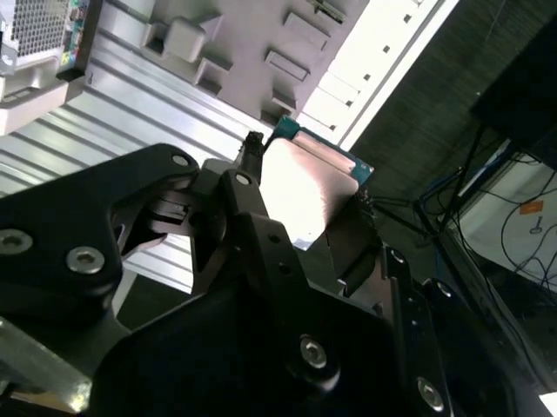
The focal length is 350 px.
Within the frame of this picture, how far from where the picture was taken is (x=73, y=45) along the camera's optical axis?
16.03 inches

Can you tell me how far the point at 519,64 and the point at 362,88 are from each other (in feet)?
3.564

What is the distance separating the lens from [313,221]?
0.154 meters

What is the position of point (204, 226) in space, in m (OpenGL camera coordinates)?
(-0.023, -0.006, -0.108)

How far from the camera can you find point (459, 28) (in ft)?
3.799

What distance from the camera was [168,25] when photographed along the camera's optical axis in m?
0.414

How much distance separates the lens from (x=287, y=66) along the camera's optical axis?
42.9cm

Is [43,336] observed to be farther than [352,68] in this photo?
No

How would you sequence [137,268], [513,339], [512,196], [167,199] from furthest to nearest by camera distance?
[512,196]
[513,339]
[137,268]
[167,199]

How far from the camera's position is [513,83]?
3.904 ft

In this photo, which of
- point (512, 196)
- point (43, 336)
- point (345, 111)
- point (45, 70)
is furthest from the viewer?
point (512, 196)

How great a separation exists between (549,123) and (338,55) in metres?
0.922

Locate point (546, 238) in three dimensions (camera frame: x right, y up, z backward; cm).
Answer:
(114.9, -13.5, -145.7)

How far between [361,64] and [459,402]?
431mm

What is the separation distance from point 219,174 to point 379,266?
61 millimetres

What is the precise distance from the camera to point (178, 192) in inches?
3.96

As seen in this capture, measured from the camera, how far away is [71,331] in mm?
60

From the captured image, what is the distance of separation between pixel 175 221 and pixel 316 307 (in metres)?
0.054

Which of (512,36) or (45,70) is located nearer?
(45,70)

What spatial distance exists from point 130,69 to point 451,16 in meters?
1.132

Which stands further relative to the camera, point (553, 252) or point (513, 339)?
point (553, 252)

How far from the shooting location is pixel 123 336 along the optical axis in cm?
6.4

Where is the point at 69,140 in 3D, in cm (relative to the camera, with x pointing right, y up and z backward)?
(-30.8, 9.9, -50.7)
